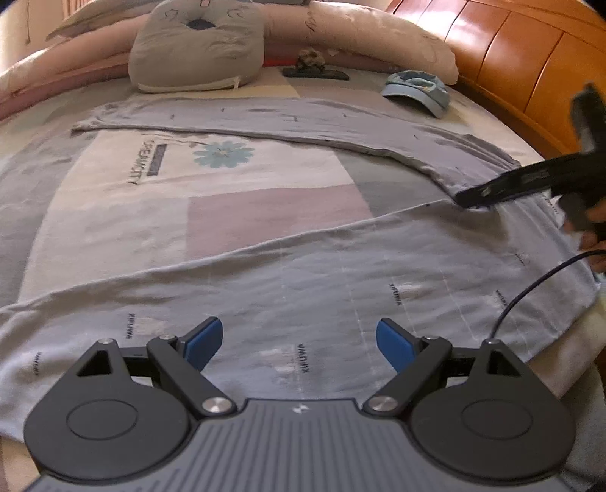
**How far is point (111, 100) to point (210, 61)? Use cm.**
~22.8 cm

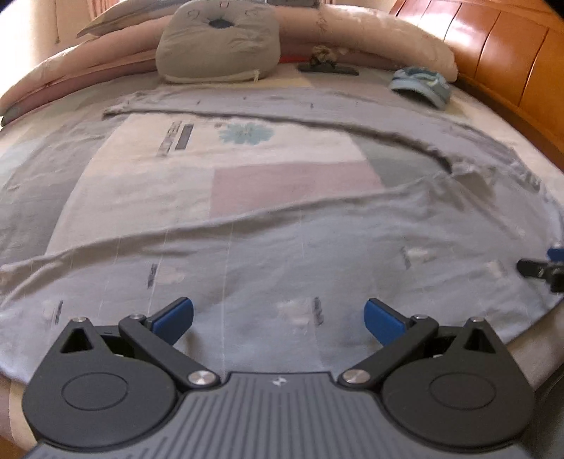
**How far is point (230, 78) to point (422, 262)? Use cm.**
~51.2 cm

